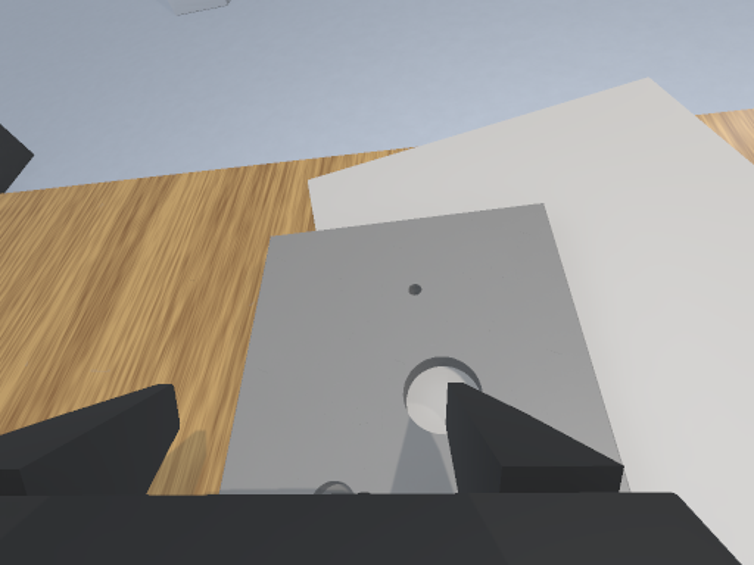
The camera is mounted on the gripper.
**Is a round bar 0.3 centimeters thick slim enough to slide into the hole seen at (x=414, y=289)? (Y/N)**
Y

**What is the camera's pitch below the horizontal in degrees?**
55°

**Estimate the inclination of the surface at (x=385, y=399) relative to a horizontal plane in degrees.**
0°

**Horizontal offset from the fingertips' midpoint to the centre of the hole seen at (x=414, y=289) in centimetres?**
6.8 centimeters

